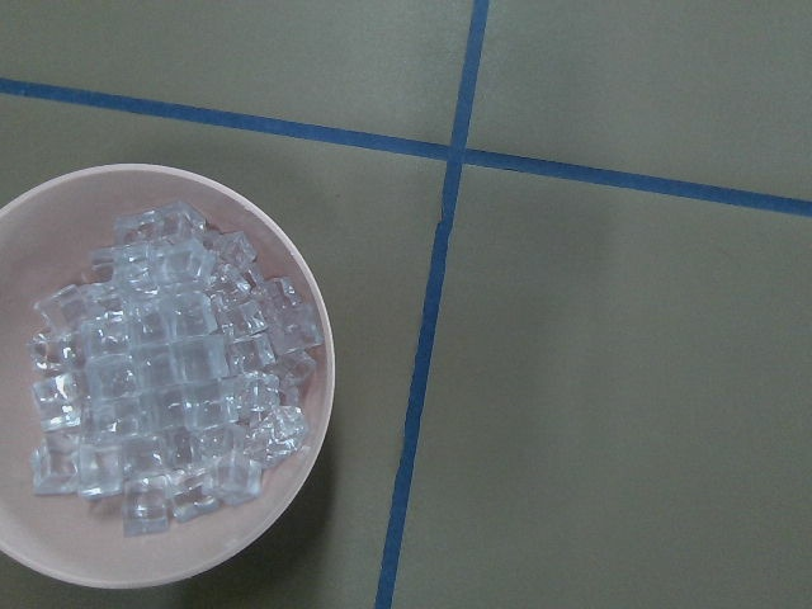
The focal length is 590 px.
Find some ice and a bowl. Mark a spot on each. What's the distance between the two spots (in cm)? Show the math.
Ice: pixel (145, 510), depth ≈ 31.7 cm
Bowl: pixel (69, 538), depth ≈ 30.0 cm
Gap across the image ≈ 3.2 cm
Depth gap = 31.7 − 30.0 = 1.7 cm
Distance = √(gap across the image² + depth gap²) = √(3.2² + 1.7²) = 3.6 cm
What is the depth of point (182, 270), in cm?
31.9
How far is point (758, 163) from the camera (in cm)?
37.8
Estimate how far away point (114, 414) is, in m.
0.32
